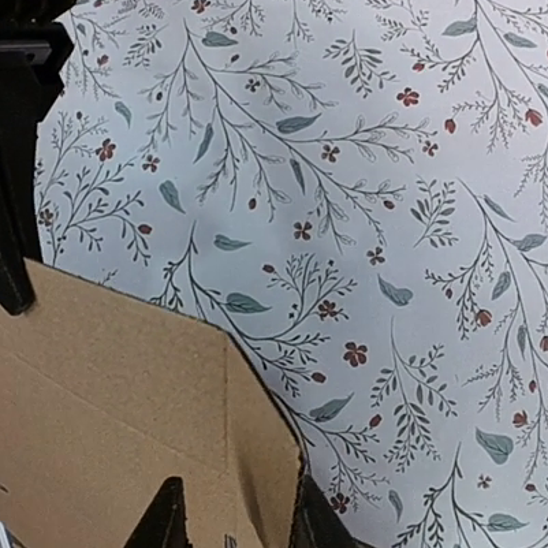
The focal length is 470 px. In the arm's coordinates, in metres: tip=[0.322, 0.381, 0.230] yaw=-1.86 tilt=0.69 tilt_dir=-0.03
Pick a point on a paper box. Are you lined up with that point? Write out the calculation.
Paper box: pixel (140, 453)
Going straight down, the gripper lands at: (246, 484)
Error right in the image ≈ -0.041 m
Error up in the image ≈ 0.000 m
Image right, in the arm's axes = (cos(yaw), sin(yaw)) = (cos(-1.86), sin(-1.86)) = (-0.285, -0.958)
Image up, in the arm's axes = (-sin(yaw), cos(yaw)) = (0.958, -0.285)
Move = error right × image right + error up × image up = -0.041 × (-0.285, -0.958) + 0.000 × (0.958, -0.285) = (0.012, 0.039) m
Target = tip + move = (0.322, 0.381) + (0.012, 0.039) = (0.334, 0.420) m
Length of the move = √(0.012² + 0.039²) = 0.041 m
Lined up (within 0.02 m)? 0.041 ≥ 0.02, so no
